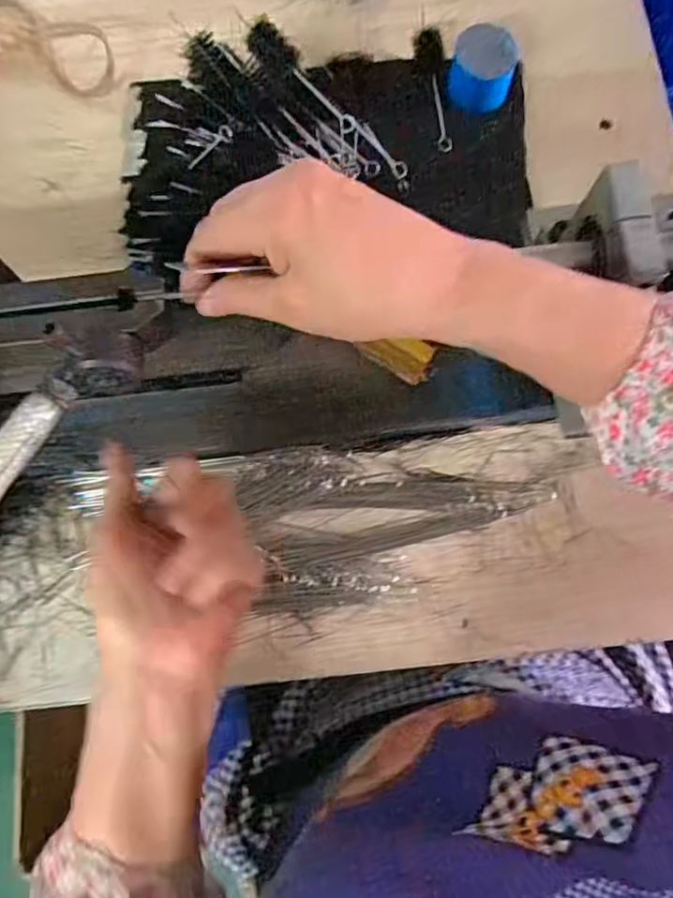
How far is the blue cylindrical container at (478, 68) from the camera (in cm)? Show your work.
Opposite edges: (482, 23), (482, 114)
True size parallel to the image plane: about 7.2 cm
Size in pixels = 114 - 23 = 91 px
Focal length: about 590 px
Depth = focal length * true size / size in pixels = 590 * 7.2 / 91 = 46.7 cm
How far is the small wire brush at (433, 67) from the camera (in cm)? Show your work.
Opposite edges: (426, 27), (439, 151)
True size parallel to the image plane: about 10.0 cm
Size in pixels = sqrt((439 - 426)^2 + (151 - 27)^2) = 125 px
Depth = focal length * true size / size in pixels = 590 * 10.0 / 125 = 47.2 cm
